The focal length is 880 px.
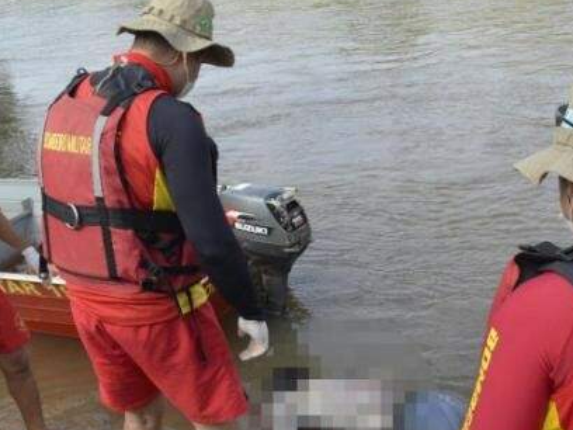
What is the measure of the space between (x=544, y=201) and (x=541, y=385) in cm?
762

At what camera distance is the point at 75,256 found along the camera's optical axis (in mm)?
3230

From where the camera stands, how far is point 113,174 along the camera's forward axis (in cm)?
301

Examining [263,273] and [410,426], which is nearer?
[410,426]

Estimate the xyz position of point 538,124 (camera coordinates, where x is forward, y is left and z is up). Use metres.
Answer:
(11.63, -3.33, 1.20)

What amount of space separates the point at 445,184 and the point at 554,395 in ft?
27.1

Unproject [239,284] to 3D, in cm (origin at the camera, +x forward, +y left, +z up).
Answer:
(304, 16, -24)

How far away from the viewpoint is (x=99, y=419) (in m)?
5.67

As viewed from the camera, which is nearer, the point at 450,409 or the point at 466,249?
the point at 450,409

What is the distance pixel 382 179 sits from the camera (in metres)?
10.3

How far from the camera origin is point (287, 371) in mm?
4814

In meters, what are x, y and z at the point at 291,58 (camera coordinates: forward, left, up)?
(17.98, -0.10, 3.15)

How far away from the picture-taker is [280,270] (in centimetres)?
653

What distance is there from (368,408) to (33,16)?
2828cm

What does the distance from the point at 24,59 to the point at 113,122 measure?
20.4 metres

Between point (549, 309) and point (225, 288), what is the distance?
1547mm

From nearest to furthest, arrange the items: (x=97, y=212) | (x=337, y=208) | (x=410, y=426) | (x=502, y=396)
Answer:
(x=502, y=396)
(x=97, y=212)
(x=410, y=426)
(x=337, y=208)

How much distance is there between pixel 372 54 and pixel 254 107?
3.70 meters

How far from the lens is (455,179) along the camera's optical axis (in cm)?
1000

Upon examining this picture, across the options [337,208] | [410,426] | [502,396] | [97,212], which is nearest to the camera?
[502,396]

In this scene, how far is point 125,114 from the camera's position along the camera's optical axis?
295 cm

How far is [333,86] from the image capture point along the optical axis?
1527 cm
